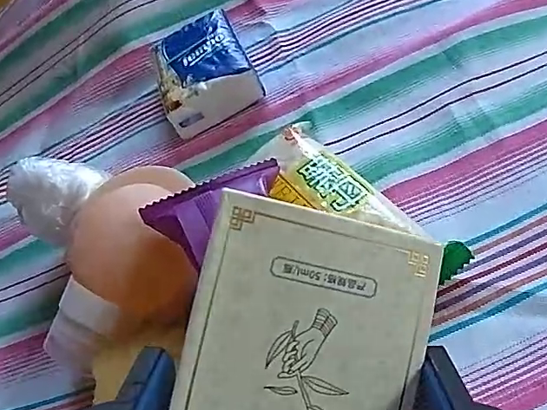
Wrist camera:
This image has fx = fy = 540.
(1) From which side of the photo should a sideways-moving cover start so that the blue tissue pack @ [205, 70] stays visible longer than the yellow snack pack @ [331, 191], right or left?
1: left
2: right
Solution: 2: right
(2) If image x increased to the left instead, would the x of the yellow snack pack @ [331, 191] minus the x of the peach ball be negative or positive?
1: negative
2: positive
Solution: 1: negative
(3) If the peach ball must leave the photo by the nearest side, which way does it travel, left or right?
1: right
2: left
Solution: 2: left
